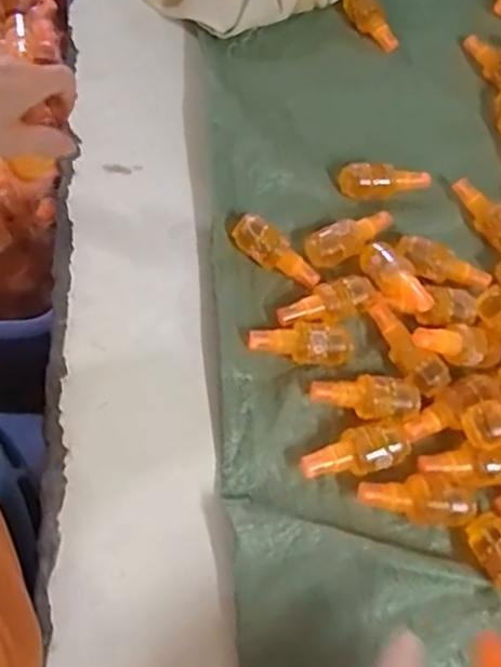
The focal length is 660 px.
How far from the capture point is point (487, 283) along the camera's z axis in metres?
0.548

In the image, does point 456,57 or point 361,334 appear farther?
point 456,57

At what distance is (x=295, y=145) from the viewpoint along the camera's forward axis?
58.1cm

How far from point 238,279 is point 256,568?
0.202m

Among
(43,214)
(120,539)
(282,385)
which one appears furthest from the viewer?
(43,214)

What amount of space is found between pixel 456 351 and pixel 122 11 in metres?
0.440

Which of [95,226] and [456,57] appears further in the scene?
[456,57]

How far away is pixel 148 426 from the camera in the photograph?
50.2 centimetres

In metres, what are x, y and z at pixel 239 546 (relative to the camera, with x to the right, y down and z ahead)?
(-0.008, 0.131, 0.457)

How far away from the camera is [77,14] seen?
60.2cm

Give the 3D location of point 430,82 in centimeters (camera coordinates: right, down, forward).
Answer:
(18.1, -25.3, 63.6)

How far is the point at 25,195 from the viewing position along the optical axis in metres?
0.645

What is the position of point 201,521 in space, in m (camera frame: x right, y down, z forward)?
(-0.033, 0.120, 0.469)

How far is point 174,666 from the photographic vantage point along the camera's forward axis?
0.443 meters

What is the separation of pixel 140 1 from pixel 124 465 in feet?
1.442

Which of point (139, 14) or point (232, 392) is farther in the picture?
point (139, 14)

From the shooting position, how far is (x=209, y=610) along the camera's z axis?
451 millimetres

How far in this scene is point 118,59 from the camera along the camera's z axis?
0.585 meters

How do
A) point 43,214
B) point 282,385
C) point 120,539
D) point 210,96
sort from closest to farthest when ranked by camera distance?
1. point 120,539
2. point 282,385
3. point 210,96
4. point 43,214

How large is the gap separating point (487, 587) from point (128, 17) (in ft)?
1.837

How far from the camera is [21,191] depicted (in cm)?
64.3

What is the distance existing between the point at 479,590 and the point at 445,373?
142 mm

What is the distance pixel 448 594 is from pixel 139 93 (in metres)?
0.458
